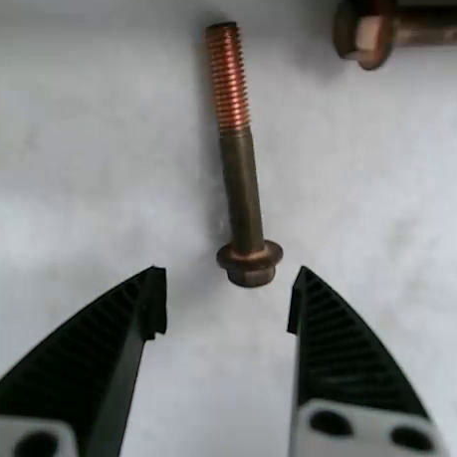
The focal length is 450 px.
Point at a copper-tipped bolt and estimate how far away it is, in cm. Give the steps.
Pixel: (240, 158)
Edges: (238, 28), (251, 287)
Apparent size = √((251 − 238)² + (287 − 28)²) = 259 px
True size ≈ 7.9 cm
Distance = focal length × true size / apparent size = 450 × 7.9 / 259 = 13.7 cm
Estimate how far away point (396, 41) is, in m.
0.117
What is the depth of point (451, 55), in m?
0.134
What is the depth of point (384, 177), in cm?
14.6
